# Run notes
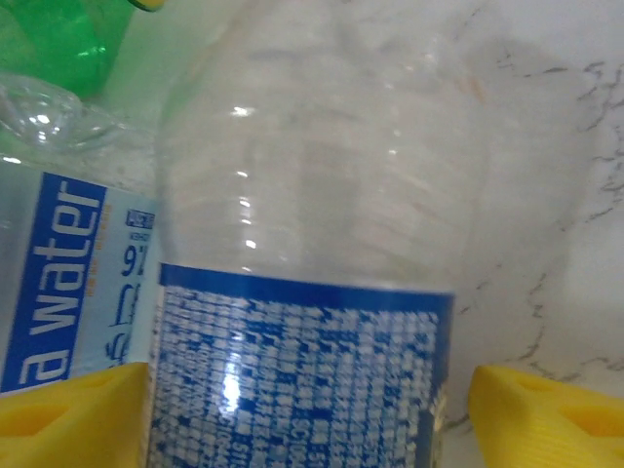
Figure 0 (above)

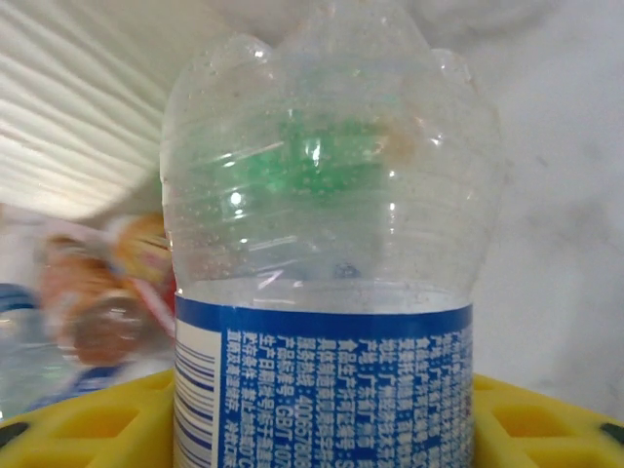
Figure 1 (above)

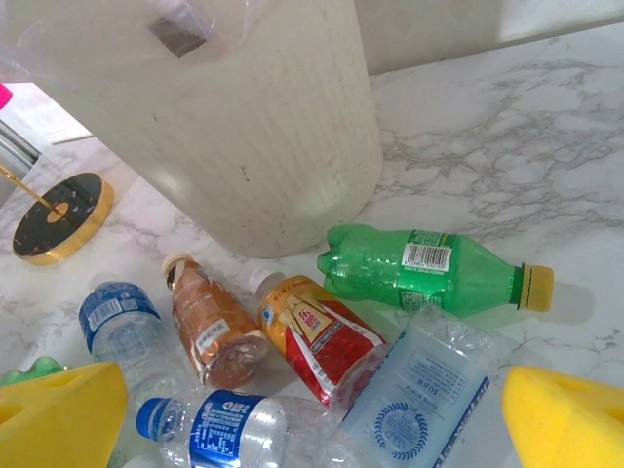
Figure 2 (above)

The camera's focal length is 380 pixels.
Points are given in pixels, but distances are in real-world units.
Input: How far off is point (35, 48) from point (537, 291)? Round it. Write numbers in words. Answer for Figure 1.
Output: twenty-eight centimetres
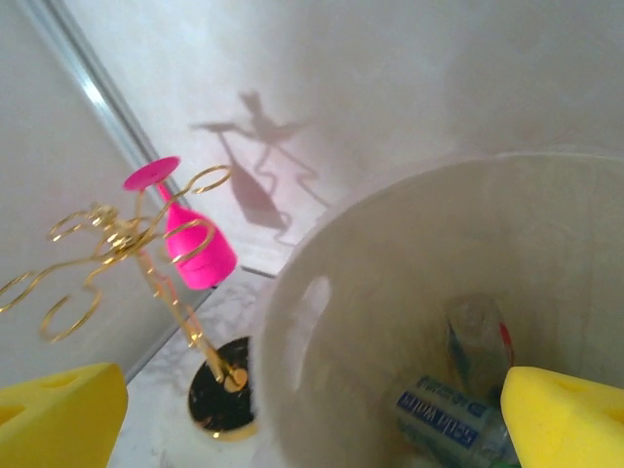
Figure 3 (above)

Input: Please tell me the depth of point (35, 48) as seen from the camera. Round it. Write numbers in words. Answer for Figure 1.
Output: twenty centimetres
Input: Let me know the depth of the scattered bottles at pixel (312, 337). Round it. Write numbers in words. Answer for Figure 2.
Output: twenty-six centimetres
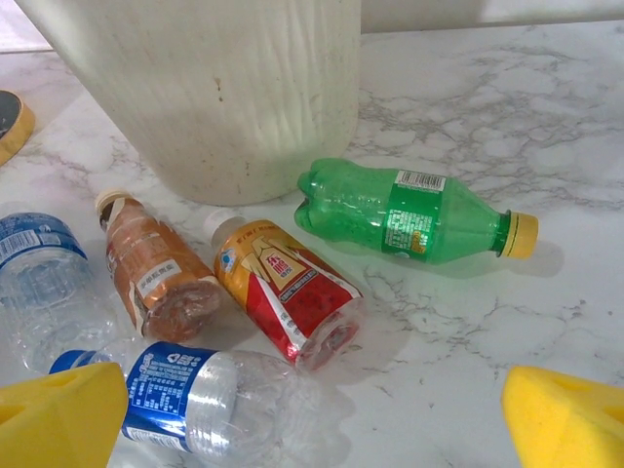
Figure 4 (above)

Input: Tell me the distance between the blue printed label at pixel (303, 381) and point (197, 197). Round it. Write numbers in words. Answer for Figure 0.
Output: eight centimetres
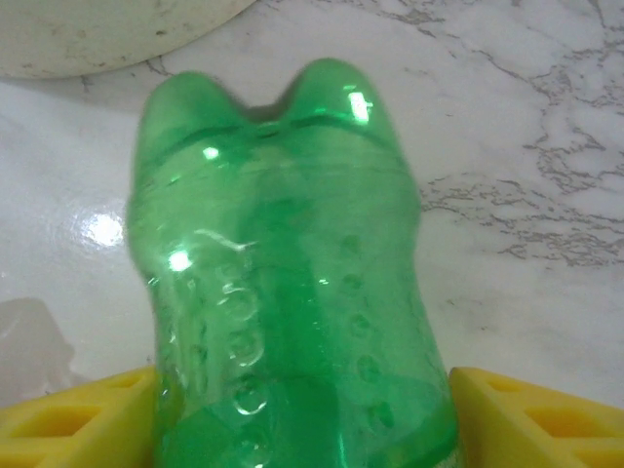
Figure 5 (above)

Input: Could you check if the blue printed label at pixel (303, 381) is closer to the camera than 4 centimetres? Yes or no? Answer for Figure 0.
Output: no
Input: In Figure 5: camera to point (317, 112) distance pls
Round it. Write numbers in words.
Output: eleven centimetres
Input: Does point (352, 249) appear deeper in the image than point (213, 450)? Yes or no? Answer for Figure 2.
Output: yes
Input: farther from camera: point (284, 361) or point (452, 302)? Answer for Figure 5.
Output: point (452, 302)
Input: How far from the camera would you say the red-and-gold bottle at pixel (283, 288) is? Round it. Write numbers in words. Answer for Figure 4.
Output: twenty-two centimetres
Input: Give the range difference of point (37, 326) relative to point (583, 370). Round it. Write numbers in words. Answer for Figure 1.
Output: fourteen centimetres
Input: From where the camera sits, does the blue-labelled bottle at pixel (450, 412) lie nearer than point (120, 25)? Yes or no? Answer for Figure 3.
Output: yes
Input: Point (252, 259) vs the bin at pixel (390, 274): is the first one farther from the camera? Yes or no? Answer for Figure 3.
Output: yes
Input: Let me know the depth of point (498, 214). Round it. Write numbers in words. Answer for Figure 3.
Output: thirty centimetres
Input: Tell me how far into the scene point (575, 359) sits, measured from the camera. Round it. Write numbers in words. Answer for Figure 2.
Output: twenty-five centimetres
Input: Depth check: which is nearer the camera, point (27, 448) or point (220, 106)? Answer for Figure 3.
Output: point (27, 448)
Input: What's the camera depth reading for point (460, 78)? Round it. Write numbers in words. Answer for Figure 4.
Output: forty centimetres
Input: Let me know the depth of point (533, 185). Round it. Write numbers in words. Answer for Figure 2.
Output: thirty-three centimetres
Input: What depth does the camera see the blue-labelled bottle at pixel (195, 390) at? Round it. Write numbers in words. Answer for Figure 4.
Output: twenty centimetres
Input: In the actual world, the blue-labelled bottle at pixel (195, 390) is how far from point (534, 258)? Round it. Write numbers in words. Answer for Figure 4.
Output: twenty-four centimetres
